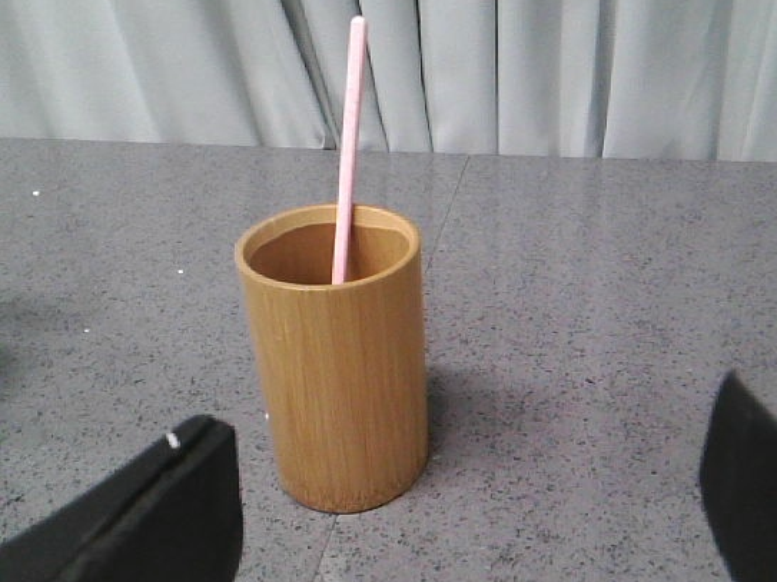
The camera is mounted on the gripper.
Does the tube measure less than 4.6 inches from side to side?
Yes

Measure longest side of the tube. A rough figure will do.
6 inches

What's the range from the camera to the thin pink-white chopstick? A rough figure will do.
13 inches

